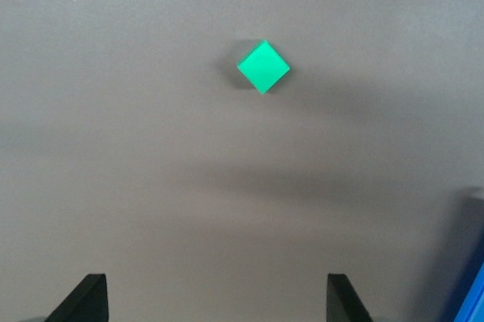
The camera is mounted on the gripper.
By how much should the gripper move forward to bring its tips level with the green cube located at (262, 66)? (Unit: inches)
6.7
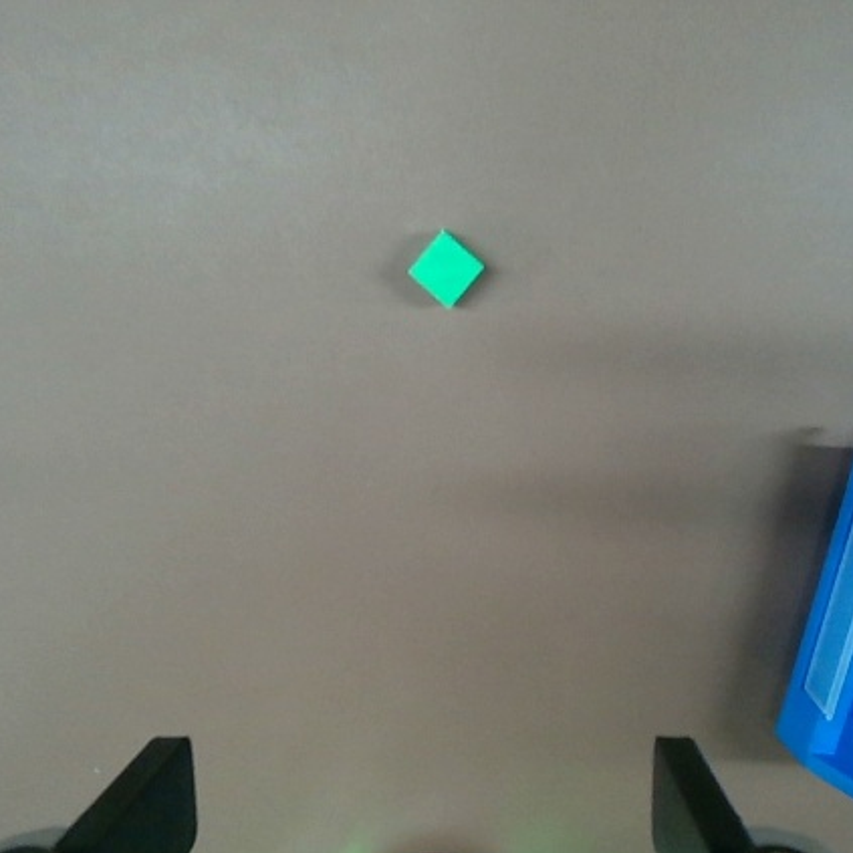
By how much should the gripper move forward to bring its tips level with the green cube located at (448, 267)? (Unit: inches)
13.1
